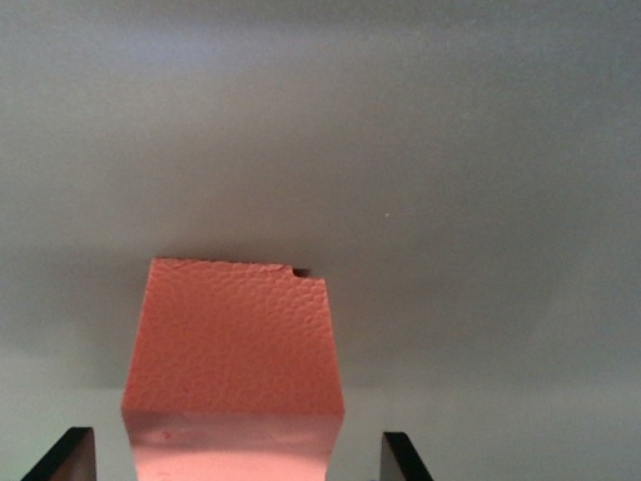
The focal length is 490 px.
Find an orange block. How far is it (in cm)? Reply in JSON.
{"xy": [233, 405], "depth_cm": 12.9}
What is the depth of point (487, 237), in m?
0.165
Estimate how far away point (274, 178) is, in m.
0.146
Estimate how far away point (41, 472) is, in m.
0.121
